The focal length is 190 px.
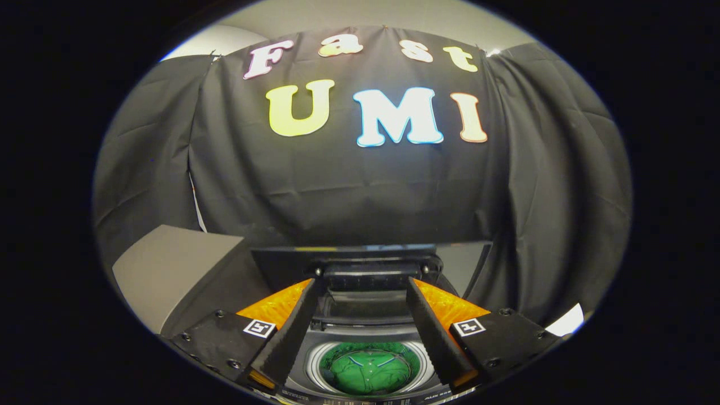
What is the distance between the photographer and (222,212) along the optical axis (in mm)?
776

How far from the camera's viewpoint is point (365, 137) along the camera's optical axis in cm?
74.8

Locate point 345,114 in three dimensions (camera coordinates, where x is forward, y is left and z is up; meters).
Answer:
(0.738, 0.065, 0.451)

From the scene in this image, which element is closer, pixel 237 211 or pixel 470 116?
pixel 470 116

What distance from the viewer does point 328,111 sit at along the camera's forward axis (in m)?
0.737

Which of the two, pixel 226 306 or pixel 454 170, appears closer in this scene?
pixel 226 306

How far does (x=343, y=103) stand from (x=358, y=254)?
0.775m

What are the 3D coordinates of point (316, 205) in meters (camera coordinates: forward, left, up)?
(0.815, 0.192, -0.014)

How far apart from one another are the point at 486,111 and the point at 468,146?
0.918 ft

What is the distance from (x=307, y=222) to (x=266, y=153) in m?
0.423

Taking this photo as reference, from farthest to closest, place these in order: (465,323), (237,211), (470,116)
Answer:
(237,211)
(470,116)
(465,323)

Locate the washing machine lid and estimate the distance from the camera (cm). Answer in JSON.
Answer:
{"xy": [343, 264], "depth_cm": 23.6}

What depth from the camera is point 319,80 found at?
0.695 m

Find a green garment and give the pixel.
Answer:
(369, 371)

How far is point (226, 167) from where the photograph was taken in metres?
0.735

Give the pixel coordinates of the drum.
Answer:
(315,366)

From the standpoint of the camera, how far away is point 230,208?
2.592 ft

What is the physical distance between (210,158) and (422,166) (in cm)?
102.9

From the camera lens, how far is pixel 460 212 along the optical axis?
2.671ft

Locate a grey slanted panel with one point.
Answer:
[173,267]

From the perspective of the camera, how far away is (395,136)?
73.2 cm
